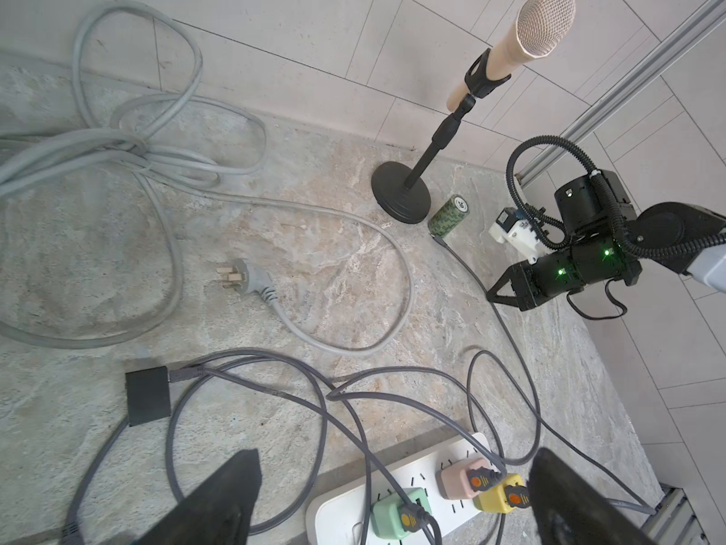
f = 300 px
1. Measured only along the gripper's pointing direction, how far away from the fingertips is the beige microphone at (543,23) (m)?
0.288m
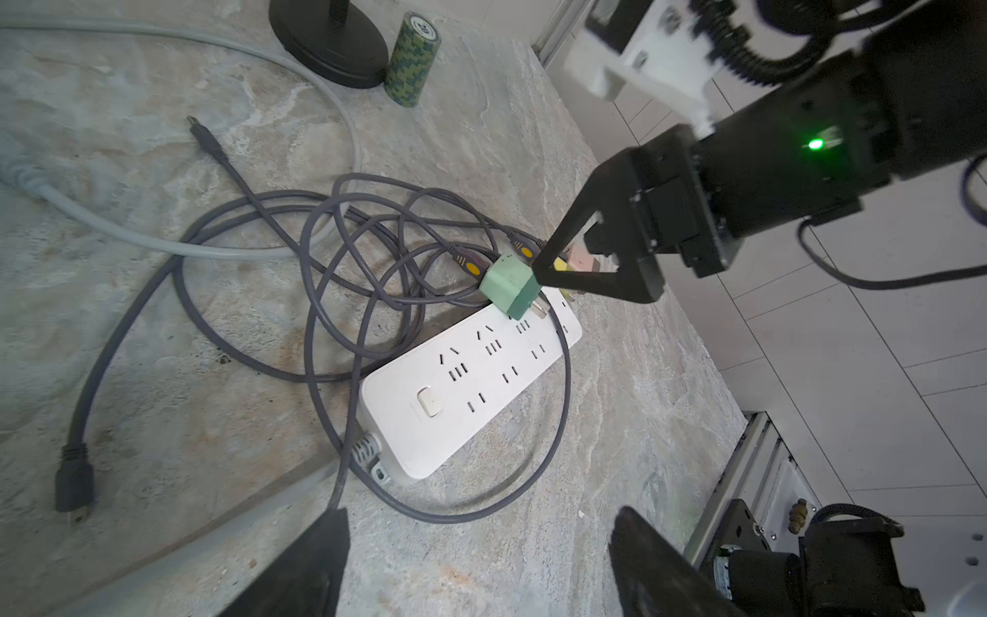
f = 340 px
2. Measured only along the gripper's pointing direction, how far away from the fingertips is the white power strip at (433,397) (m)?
0.123m
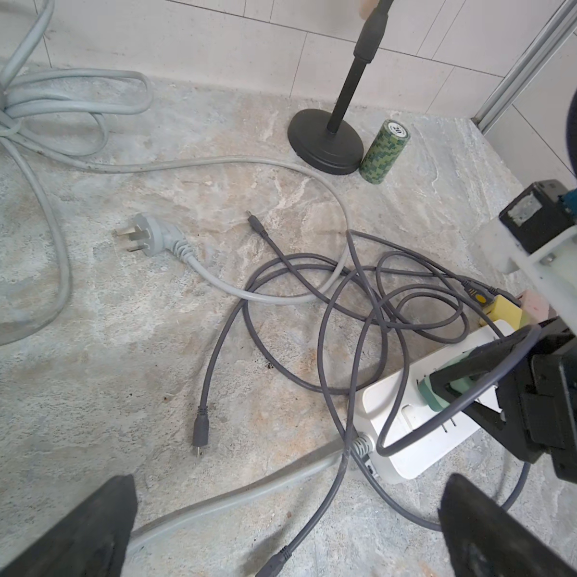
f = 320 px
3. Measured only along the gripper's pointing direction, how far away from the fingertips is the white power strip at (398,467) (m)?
0.102m
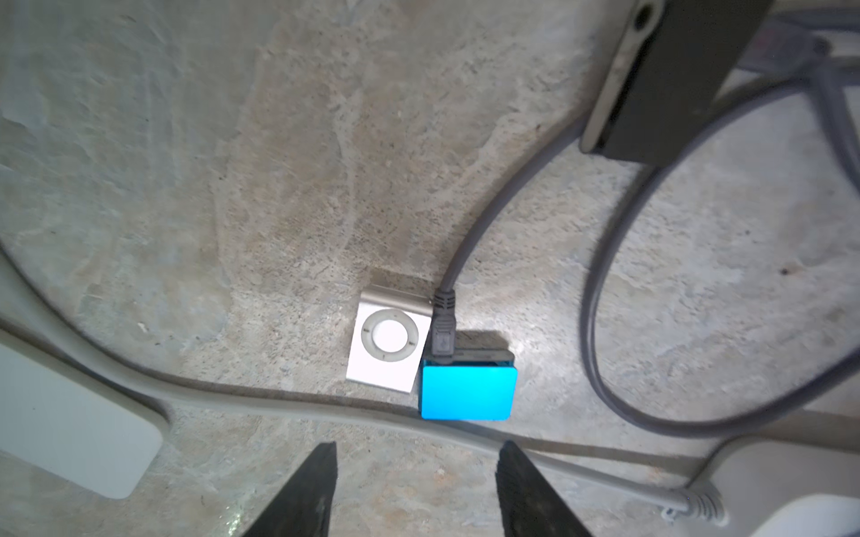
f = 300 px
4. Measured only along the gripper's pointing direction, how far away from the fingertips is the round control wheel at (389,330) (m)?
0.033m
